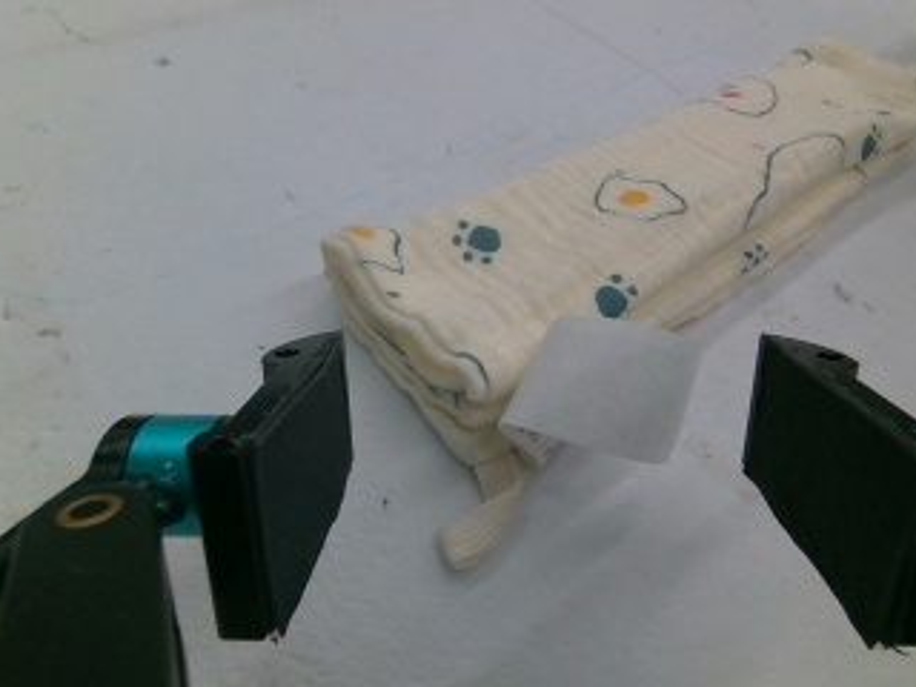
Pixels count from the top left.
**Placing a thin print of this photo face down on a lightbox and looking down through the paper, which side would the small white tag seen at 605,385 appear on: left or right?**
left

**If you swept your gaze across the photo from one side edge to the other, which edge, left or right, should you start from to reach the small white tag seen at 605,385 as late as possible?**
left

